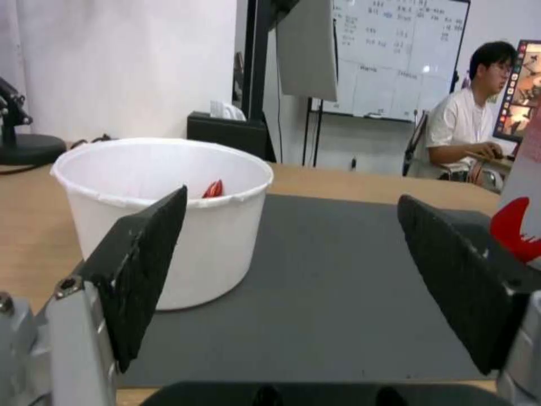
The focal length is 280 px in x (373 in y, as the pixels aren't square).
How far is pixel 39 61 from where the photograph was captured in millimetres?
708

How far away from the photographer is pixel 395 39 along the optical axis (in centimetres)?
280.7

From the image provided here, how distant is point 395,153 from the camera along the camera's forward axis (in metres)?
3.327

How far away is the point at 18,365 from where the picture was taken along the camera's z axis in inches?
2.64

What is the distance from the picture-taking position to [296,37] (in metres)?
1.819

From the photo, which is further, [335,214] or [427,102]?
[427,102]

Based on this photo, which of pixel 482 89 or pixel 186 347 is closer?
pixel 186 347

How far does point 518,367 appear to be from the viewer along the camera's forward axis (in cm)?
7.1

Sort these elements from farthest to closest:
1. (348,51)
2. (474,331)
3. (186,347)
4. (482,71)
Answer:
(348,51)
(482,71)
(186,347)
(474,331)

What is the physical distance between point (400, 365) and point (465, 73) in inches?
142.18

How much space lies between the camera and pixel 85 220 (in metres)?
0.247

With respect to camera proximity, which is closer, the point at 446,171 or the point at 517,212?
the point at 517,212

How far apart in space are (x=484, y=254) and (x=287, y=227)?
396 millimetres

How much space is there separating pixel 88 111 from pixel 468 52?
3.596 meters

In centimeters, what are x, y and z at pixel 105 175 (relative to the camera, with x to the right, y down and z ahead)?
(-21.3, -2.9, 34.9)

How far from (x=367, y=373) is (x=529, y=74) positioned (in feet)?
5.606

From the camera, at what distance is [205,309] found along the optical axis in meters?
0.291

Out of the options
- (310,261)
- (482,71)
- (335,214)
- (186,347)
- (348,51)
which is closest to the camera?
(186,347)

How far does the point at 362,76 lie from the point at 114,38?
2645mm

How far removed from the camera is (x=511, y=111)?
1.353m

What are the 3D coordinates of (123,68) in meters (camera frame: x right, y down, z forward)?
(-0.402, -0.280, 0.742)

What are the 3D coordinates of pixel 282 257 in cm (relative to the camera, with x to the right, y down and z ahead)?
(1.7, 5.7, 39.5)

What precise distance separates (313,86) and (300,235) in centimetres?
160.5
